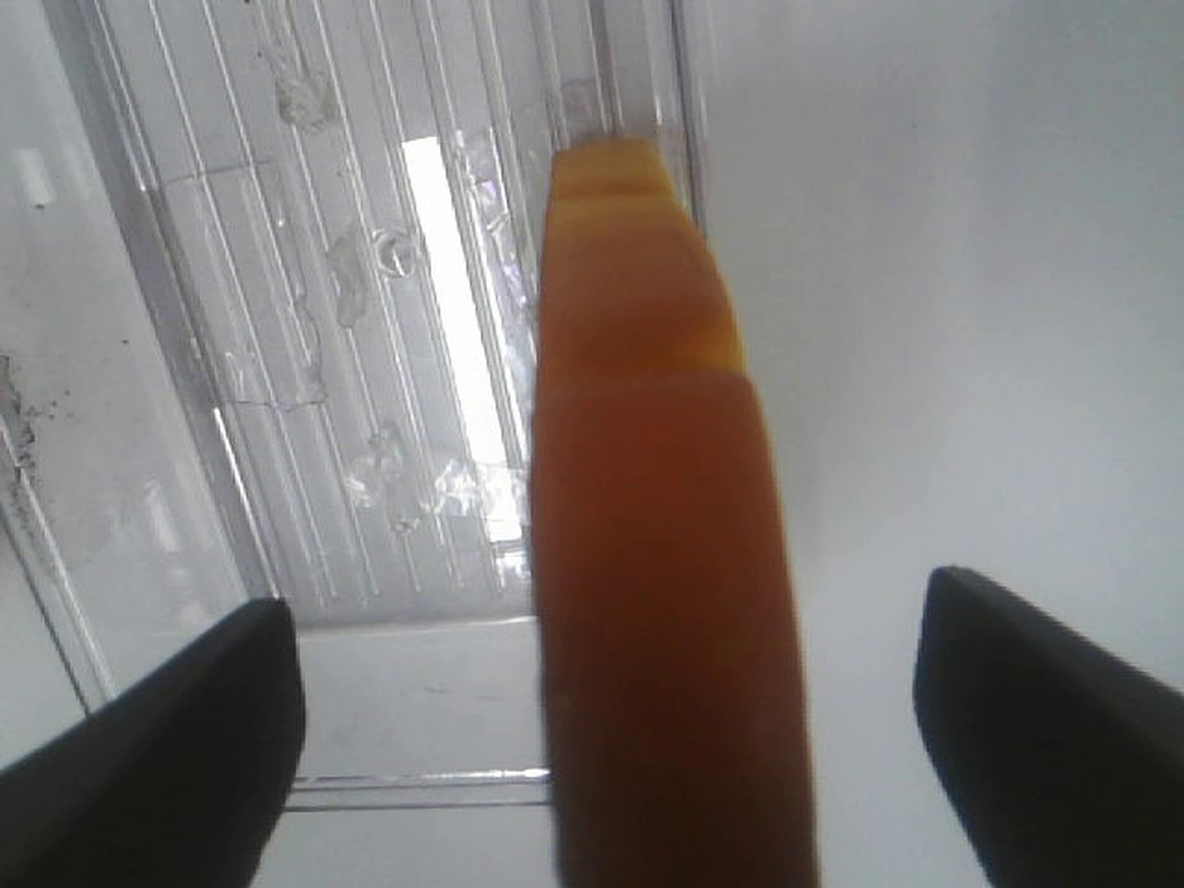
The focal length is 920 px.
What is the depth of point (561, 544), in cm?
7.4
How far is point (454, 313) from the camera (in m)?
0.198
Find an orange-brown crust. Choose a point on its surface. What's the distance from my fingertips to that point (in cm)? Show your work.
Where the fingertips would meet: at (593, 650), depth ≈ 12.0 cm
Orange-brown crust: at (646, 555), depth ≈ 7.2 cm
Forward = object depth - fingertip depth = 7.2 - 12.0 = -4.8 cm
Right of the fingertips ≈ 0.4 cm
Down from the fingertips ≈ -2.0 cm
Straight-line distance = √(forward² + right² + down²) = √((-4.8)² + 0.4² + (-2.0)²) = 5.2 cm
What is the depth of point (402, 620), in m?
0.231
